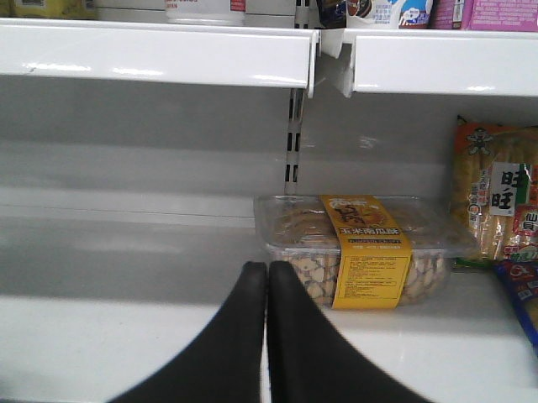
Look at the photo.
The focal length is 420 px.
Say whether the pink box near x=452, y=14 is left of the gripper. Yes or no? no
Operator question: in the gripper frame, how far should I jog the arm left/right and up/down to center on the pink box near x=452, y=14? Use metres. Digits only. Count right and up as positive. (0.138, 0.078)
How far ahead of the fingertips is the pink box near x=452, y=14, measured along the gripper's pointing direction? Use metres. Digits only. 0.232
